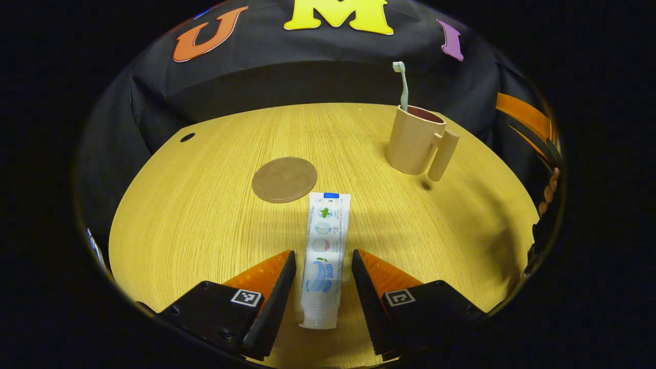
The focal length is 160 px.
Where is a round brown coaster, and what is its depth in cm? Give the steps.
Pixel: (284, 179)
Endpoints: (251, 186), (317, 173)
Apparent size = sqrt((317 - 251)^2 + (186 - 173)^2) = 67 px
Physical size: about 9.6 cm
Depth = focal length * physical size / apparent size = 160 * 9.6 / 67 = 22.9 cm
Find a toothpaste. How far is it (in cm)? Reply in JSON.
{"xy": [325, 256], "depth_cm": 13.2}
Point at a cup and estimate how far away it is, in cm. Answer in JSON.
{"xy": [412, 146], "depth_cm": 19.2}
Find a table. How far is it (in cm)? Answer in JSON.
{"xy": [205, 225], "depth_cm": 16.5}
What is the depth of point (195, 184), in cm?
21.5
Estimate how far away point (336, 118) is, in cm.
38.1
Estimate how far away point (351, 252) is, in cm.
15.2
